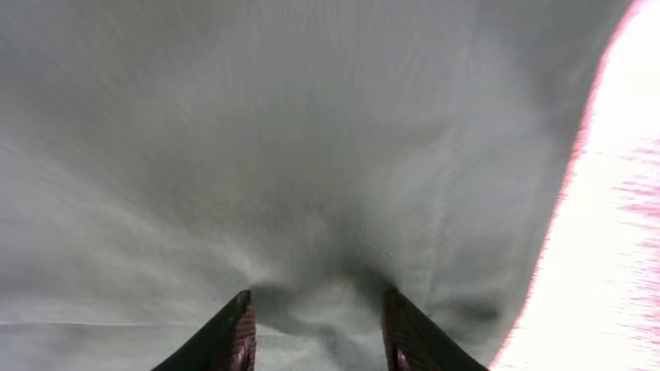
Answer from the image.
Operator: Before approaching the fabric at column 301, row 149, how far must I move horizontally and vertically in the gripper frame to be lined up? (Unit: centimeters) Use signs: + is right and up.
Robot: -0.6, 4.5
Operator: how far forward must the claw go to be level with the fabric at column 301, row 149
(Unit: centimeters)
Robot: 0.6
